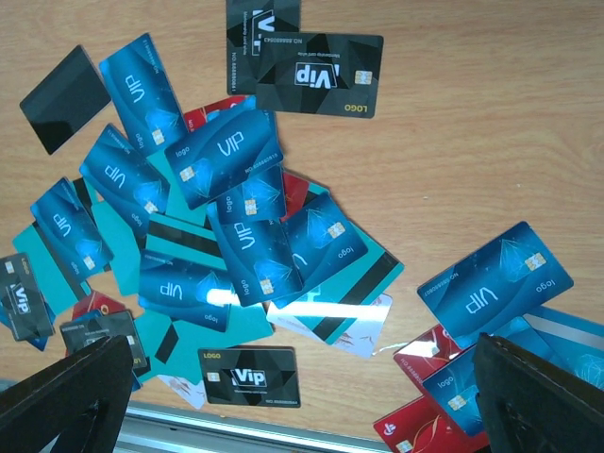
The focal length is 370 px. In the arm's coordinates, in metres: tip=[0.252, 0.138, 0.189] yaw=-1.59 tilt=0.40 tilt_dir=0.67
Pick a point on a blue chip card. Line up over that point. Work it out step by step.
Blue chip card: at (511, 276)
Spot straight below the gripper: (367, 236)
Offset right in the picture ≈ 0.095 m
Offset up in the picture ≈ -0.023 m
Picture right, in the arm's axes = (cos(yaw), sin(yaw)) = (cos(-1.59), sin(-1.59)) = (-0.019, -1.000)
Picture up, in the arm's axes = (-sin(yaw), cos(yaw)) = (1.000, -0.019)
Move = offset right × picture right + offset up × picture up = 0.095 × (-0.019, -1.000) + (-0.023) × (1.000, -0.019) = (-0.025, -0.095) m
Target = tip + move = (0.252, 0.138) + (-0.025, -0.095) = (0.227, 0.043) m
Distance to move = √((-0.025)² + (-0.095)²) = 0.098 m
Lined up before moving (within 0.02 m)? 0.098 ≥ 0.02, so no
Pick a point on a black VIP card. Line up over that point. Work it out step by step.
Black VIP card: at (243, 377)
Spot straight below the gripper: (367, 236)
Offset right in the picture ≈ -0.100 m
Offset up in the picture ≈ -0.125 m
Picture right, in the arm's axes = (cos(yaw), sin(yaw)) = (cos(-1.59), sin(-1.59)) = (-0.019, -1.000)
Picture up, in the arm's axes = (-sin(yaw), cos(yaw)) = (1.000, -0.019)
Move = offset right × picture right + offset up × picture up = -0.100 × (-0.019, -1.000) + (-0.125) × (1.000, -0.019) = (-0.123, 0.102) m
Target = tip + move = (0.252, 0.138) + (-0.123, 0.102) = (0.129, 0.240) m
Distance to move = √((-0.123)² + 0.102²) = 0.160 m
Lined up before moving (within 0.02 m)? 0.160 ≥ 0.02, so no
